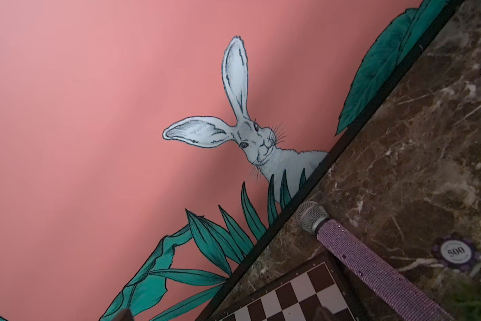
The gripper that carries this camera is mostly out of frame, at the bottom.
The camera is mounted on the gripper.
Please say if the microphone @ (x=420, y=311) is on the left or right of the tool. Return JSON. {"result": "right"}
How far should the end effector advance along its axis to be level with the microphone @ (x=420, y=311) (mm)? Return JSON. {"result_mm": 112}
